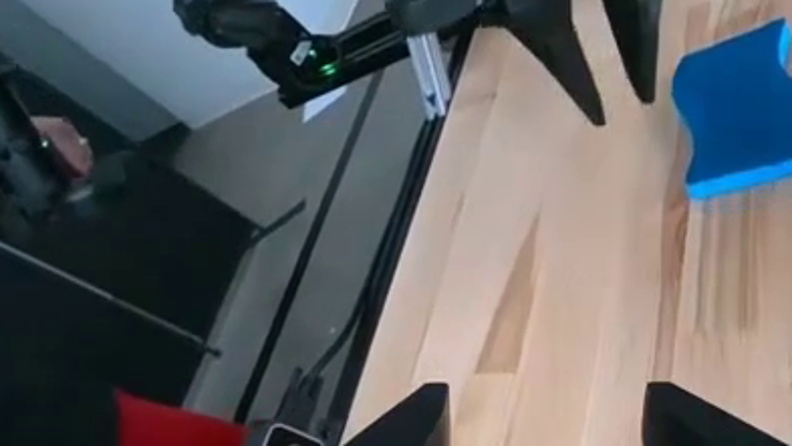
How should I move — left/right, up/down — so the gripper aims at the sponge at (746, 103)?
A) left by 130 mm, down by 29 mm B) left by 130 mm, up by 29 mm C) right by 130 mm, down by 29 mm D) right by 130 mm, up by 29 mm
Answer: D)
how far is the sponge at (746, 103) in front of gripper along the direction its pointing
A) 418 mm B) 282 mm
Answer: B)
